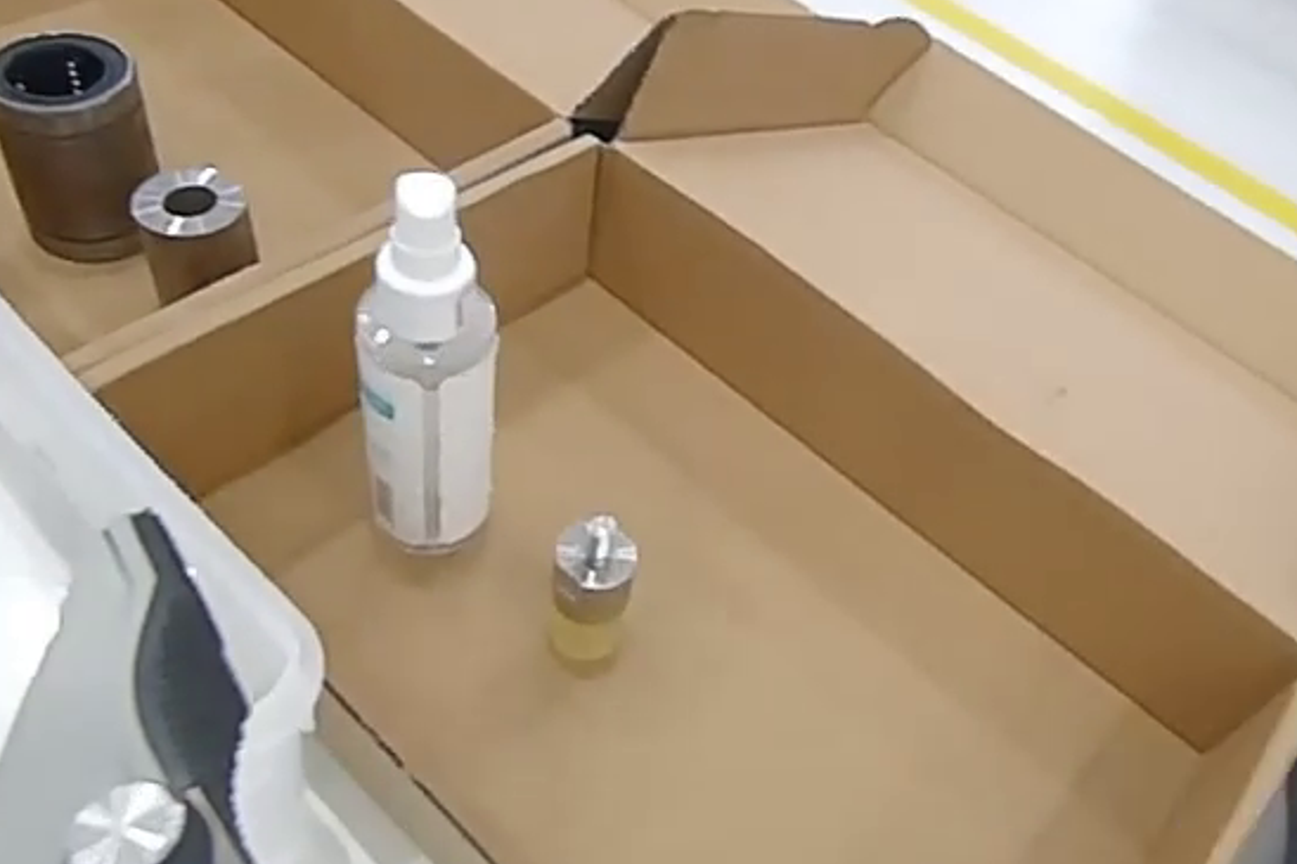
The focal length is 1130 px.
Tell me how wide the dark cylindrical bushing at [67, 110] is. Use millimeters. Format: JSON
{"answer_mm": 50}
For the log: distance between the dark cylindrical bushing at [67, 110] and the brown cardboard box at [1002, 474]? Use millimeters. Format: JSON
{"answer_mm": 350}
What is the length of the dark cylindrical bushing at [67, 110] at its widest or tallest, whichever is longer? Use millimeters. Format: JSON
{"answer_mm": 84}
